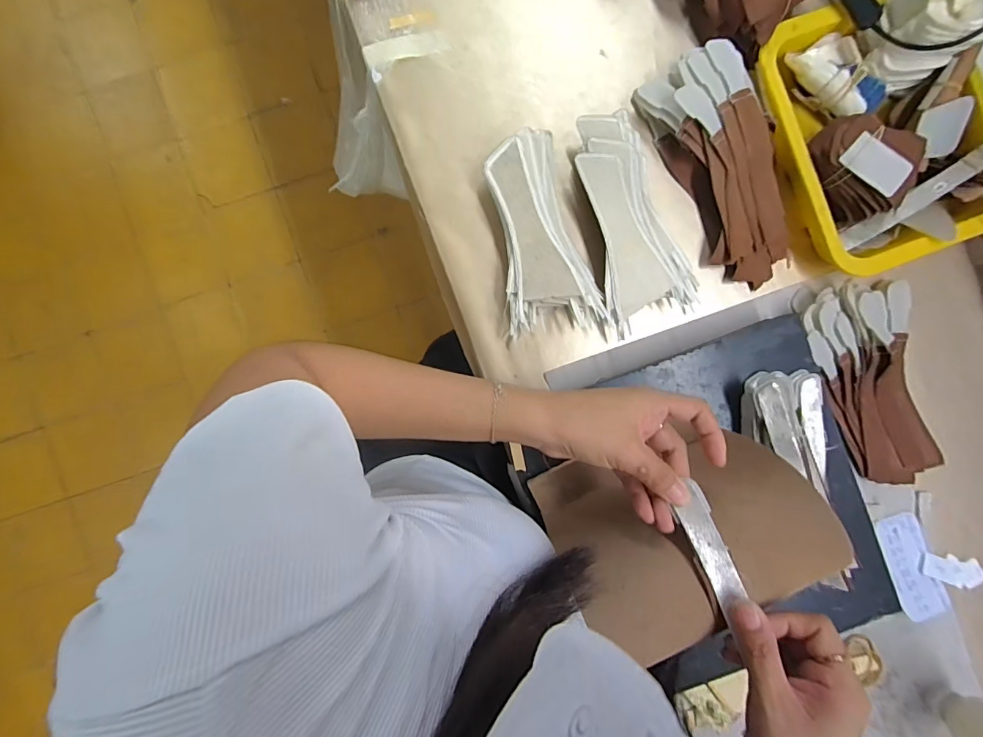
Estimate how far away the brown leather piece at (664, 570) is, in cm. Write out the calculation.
Edge pixels: (584, 618), (824, 498)
Actual span ≈ 21.3 cm
Apparent span = √((824 − 584)² + (618 − 498)²) = 268 px
Focal length ≈ 450 px
Depth = focal length × actual span ÷ apparent span = 450 × 21.3 ÷ 268 = 35.8 cm
